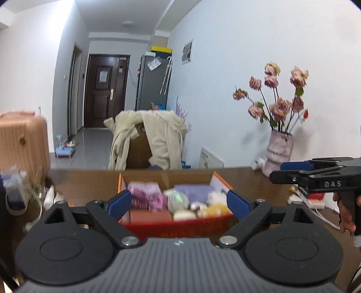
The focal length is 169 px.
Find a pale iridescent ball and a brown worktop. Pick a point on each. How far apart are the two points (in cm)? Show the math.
Pale iridescent ball: pixel (178, 201), depth ≈ 42.9 cm
Brown worktop: pixel (85, 182), depth ≈ 53.0 cm
Gap in the image plane ≈ 33.3 cm
Depth gap = 53.0 - 42.9 = 10.1 cm
Total distance = √(gap in the image plane² + depth gap²) = √(33.3² + 10.1²) = 34.8 cm
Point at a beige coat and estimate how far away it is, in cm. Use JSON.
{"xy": [162, 137], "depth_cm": 119.9}
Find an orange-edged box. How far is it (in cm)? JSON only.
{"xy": [180, 225], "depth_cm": 34.0}
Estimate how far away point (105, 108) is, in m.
4.245
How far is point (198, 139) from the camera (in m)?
1.835
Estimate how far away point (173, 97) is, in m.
2.689
